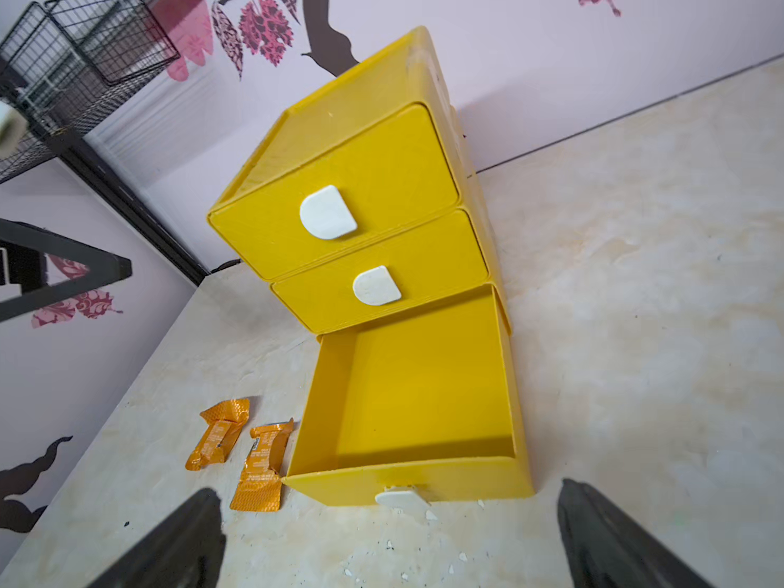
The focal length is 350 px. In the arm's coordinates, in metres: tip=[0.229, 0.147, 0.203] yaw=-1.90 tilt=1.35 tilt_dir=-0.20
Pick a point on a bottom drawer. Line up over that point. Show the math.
Bottom drawer: at (413, 413)
Going straight down, the gripper lands: below the picture
Error right in the picture ~ -0.080 m
Error up in the picture ~ 0.157 m
Picture right, in the arm's axes = (cos(yaw), sin(yaw)) = (cos(-1.90), sin(-1.90)) = (-0.323, -0.946)
Picture up, in the arm's axes = (-sin(yaw), cos(yaw)) = (0.946, -0.323)
Move = error right * picture right + error up * picture up = -0.080 * (-0.323, -0.946) + 0.157 * (0.946, -0.323) = (0.174, 0.025) m
Target = tip + move = (0.229, 0.147) + (0.174, 0.025) = (0.403, 0.172) m
Distance to move = sqrt(0.174**2 + 0.025**2) = 0.176 m
Lined up to begin with (within 0.02 m)? 0.176 >= 0.02, so no
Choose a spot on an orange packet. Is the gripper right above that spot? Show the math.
Orange packet: at (259, 487)
Going straight down, the gripper lands: below the picture
Error right in the picture ~ -0.257 m
Error up in the picture ~ 0.121 m
Picture right, in the arm's axes = (cos(yaw), sin(yaw)) = (cos(-1.90), sin(-1.90)) = (-0.323, -0.946)
Picture up, in the arm's axes = (-sin(yaw), cos(yaw)) = (0.946, -0.323)
Move = error right * picture right + error up * picture up = -0.257 * (-0.323, -0.946) + 0.121 * (0.946, -0.323) = (0.197, 0.204) m
Target = tip + move = (0.229, 0.147) + (0.197, 0.204) = (0.426, 0.351) m
Distance to move = sqrt(0.197**2 + 0.204**2) = 0.284 m
Lined up (within 0.02 m)? 0.284 >= 0.02, so no
